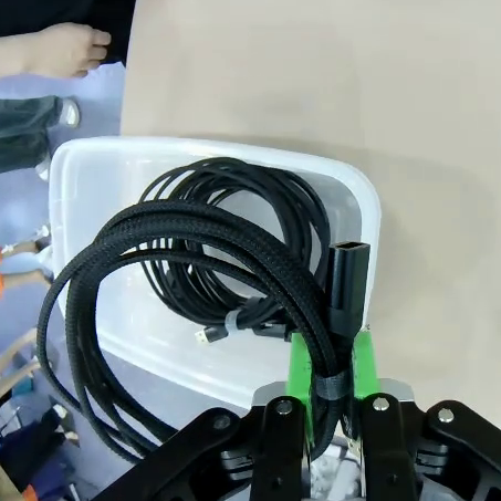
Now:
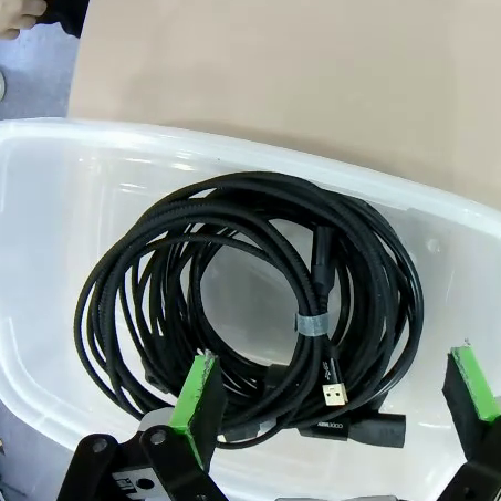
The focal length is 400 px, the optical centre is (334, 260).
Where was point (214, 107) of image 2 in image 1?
[209, 122]
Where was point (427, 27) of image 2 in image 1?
[338, 46]
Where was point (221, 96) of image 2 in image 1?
[213, 115]
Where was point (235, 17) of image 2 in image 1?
[217, 60]
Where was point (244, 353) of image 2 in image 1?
[239, 293]
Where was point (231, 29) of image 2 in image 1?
[215, 69]
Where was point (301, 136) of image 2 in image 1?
[263, 135]
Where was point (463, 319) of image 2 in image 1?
[392, 261]
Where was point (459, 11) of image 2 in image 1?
[360, 29]
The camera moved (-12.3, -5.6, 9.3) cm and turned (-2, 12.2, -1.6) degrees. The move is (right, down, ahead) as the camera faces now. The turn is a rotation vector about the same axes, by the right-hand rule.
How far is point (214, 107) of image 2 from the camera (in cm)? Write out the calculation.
Same point in image 1: (209, 122)
Lens distortion: too large to triangulate
Depth ~ 25.7 cm
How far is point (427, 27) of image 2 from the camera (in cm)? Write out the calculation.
Same point in image 1: (338, 46)
Lens distortion: too large to triangulate
Depth ~ 23.0 cm
